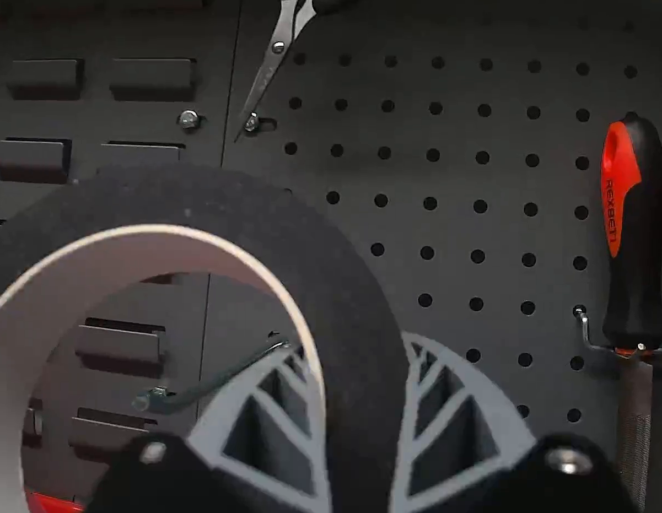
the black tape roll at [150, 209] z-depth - 11.6 cm
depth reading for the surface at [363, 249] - 27.7 cm
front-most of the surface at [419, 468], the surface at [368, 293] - the surface at [419, 468]
